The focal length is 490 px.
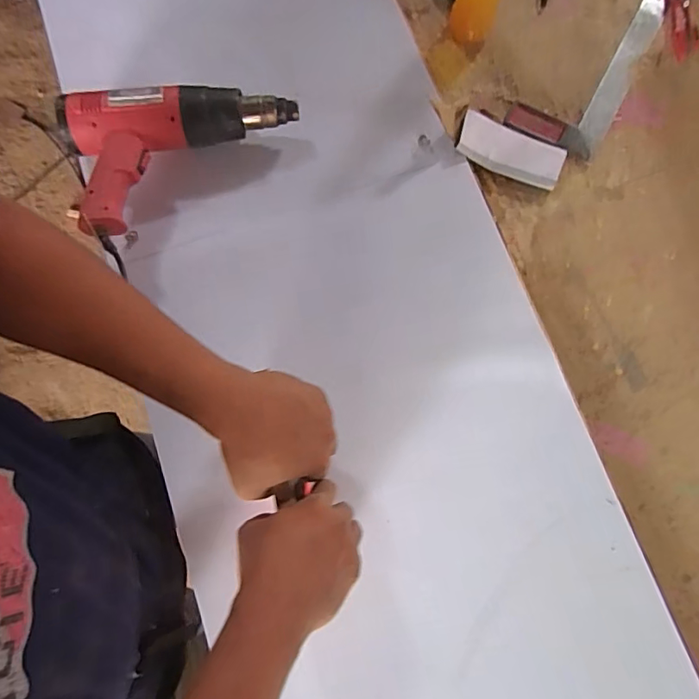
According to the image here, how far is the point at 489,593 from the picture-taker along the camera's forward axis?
54.0cm

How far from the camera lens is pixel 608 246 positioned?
2.096ft

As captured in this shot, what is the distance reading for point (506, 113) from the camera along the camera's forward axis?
676 millimetres

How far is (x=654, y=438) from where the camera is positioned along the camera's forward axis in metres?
0.582

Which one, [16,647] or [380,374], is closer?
[16,647]

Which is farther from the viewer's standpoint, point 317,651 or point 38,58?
point 38,58

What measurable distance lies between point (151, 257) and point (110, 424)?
0.686 feet

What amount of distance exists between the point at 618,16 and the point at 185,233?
2.231 ft

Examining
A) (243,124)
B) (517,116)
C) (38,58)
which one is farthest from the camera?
(38,58)

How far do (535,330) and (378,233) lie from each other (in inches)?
8.65

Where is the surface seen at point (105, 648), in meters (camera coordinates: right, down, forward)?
(-0.179, 0.219, 0.345)

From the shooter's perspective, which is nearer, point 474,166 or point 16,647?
point 16,647

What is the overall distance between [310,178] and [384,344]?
0.234 metres

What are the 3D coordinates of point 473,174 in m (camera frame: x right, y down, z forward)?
(0.155, -0.220, 0.628)

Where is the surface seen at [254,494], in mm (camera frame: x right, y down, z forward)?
(-85, 128, 422)

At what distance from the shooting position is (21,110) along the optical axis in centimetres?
167.5

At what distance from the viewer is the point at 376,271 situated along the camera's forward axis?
1.984ft

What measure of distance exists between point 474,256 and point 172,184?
386 mm

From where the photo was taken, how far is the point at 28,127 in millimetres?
1673

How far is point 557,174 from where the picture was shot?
2.132ft

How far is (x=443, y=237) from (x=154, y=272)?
1.182 feet

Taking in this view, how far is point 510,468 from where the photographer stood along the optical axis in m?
0.549

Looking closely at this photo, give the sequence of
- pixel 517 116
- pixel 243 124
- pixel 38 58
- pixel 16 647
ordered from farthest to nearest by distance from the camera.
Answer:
pixel 38 58 → pixel 517 116 → pixel 243 124 → pixel 16 647
